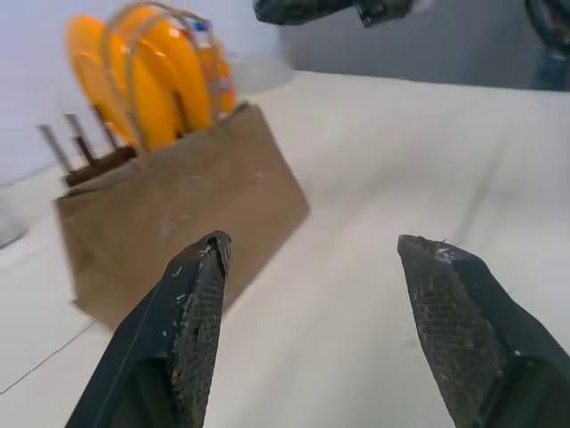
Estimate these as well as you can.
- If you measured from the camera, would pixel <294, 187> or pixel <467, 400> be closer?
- pixel <467, 400>
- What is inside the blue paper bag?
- The bag is brown; it holds yellow-orange items.
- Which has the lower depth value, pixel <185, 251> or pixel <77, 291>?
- pixel <185, 251>
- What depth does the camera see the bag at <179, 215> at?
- 0.262 metres
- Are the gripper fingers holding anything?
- No, the space between them is empty.
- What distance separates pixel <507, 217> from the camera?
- 0.322 metres
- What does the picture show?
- Two dark gripper fingers point toward a brown paper bag holding yellow-orange items on a pale surface, with part of another dark object at the top.
